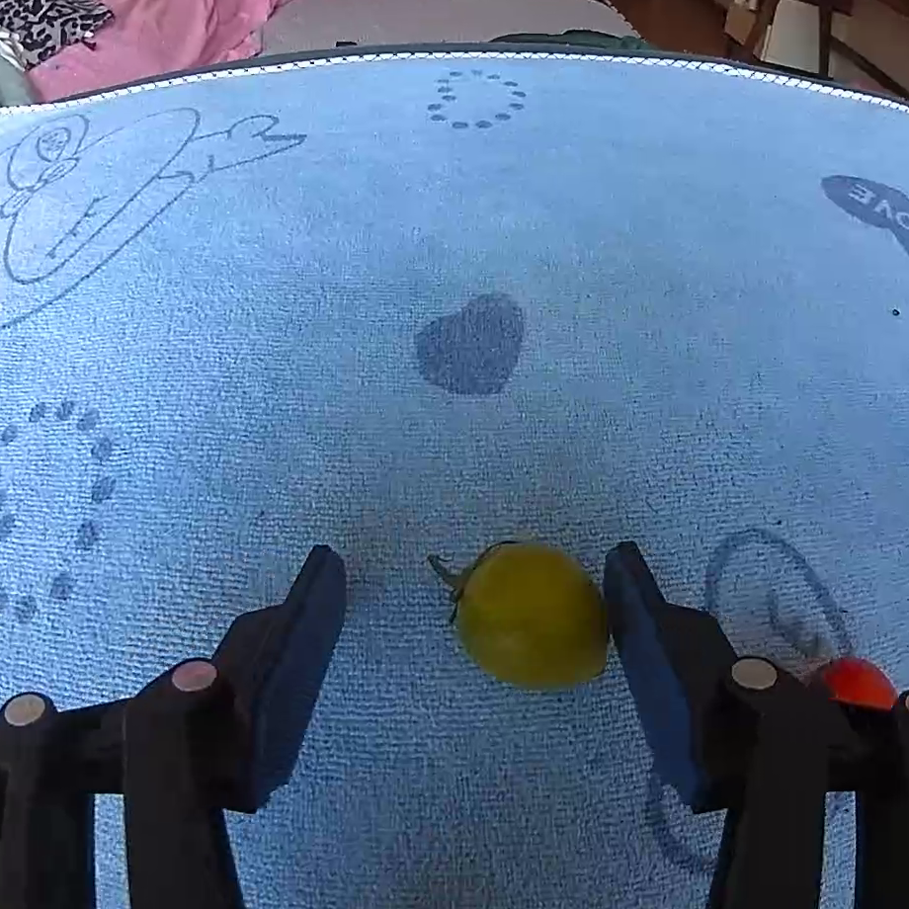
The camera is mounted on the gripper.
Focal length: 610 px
With the camera as the reference point, is the small yellow-green fruit at 527,607 farther or closer than the blue towel at 817,344?
closer
Which direction, right or left, gets the blue towel at 817,344 over to the small yellow-green fruit at 527,607?
left
At a 0.014 meters opening, is the small yellow-green fruit at 527,607 narrow enough for the gripper fingers? Yes or no?
no
On screen, must the small yellow-green fruit at 527,607 move down or up to reach the blue towel at 817,344?
up
